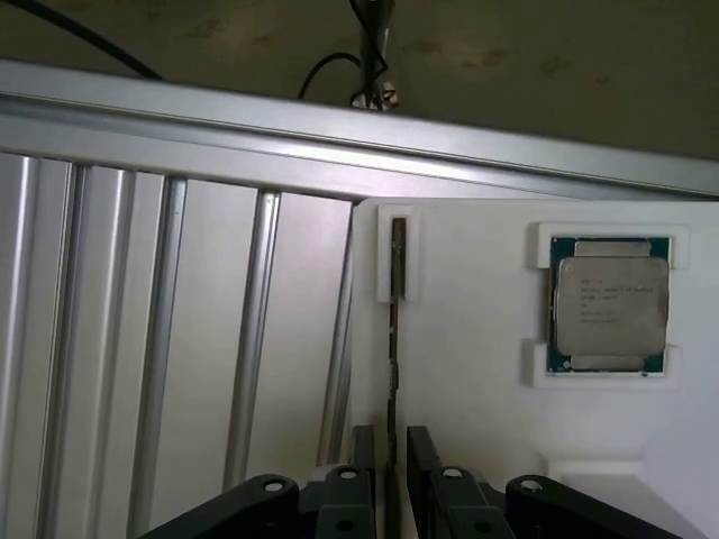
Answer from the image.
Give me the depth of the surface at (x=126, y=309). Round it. approximately 18cm
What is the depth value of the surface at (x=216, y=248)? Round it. approximately 18cm
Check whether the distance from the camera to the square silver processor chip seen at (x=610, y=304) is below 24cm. yes
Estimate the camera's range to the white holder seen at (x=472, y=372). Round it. approximately 18cm
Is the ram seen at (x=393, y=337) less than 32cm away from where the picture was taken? yes
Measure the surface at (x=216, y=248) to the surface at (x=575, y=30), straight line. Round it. approximately 116cm
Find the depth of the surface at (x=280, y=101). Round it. approximately 18cm
